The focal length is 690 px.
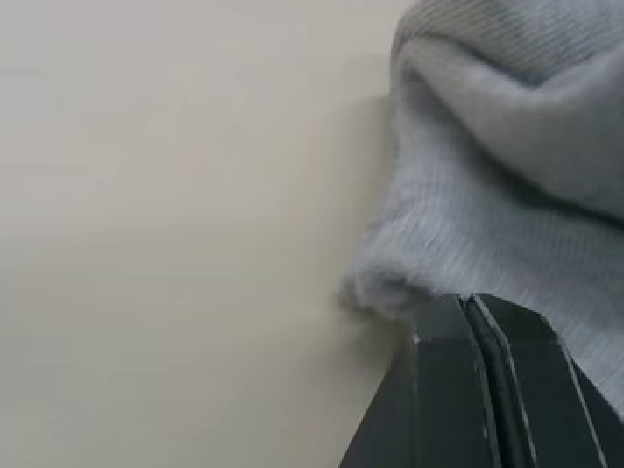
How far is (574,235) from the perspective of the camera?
0.116 metres

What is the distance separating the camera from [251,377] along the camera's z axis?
0.343ft

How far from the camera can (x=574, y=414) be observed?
0.204ft

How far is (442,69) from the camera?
12.3cm

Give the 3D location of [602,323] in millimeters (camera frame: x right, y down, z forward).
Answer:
(47, 14, 107)

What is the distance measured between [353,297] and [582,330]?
1.46 inches

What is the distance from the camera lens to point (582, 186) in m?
0.112

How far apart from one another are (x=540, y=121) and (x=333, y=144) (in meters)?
0.043

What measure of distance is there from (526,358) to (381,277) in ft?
0.123

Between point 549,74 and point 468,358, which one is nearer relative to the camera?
point 468,358

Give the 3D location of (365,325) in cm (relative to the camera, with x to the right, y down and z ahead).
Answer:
(0.8, 1.4, 10.7)

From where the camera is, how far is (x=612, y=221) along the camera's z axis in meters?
0.118

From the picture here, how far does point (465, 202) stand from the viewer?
11.4cm

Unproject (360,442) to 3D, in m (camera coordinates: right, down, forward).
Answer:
(0.005, 0.021, 0.069)

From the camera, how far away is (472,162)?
121mm

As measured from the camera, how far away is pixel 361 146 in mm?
134

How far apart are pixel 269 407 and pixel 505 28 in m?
0.073

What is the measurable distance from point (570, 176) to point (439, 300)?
40 millimetres
